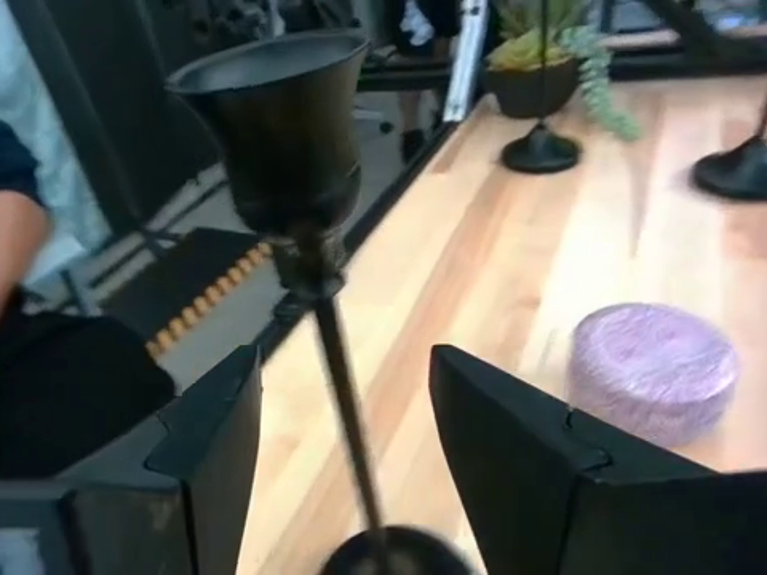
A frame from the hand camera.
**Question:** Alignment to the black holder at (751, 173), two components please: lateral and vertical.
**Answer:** Right 11.6 in and up 0.2 in

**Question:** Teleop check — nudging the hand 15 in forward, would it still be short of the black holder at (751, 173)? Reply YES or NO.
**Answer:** NO

